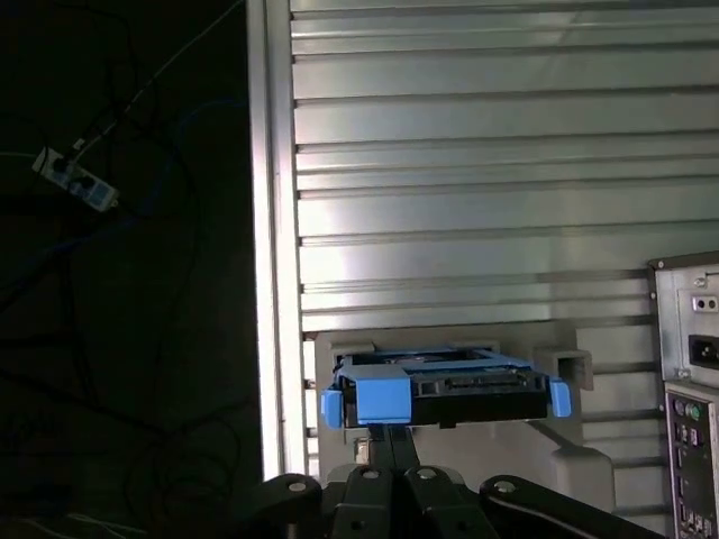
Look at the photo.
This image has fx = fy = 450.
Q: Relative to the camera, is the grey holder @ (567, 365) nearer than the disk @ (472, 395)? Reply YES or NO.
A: NO
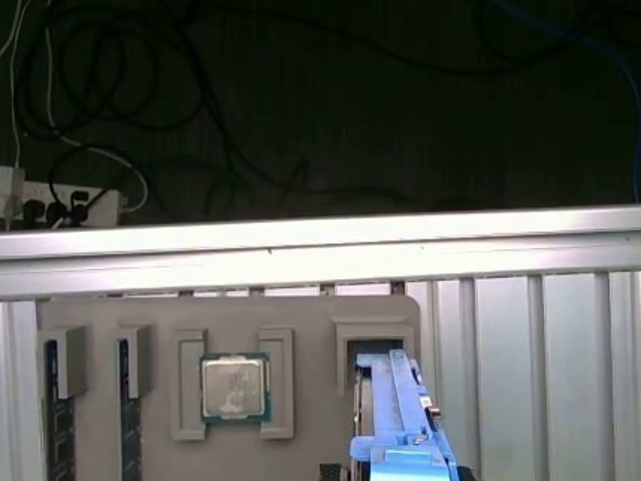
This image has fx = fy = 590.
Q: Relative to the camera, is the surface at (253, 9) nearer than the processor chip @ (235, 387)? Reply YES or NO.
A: NO
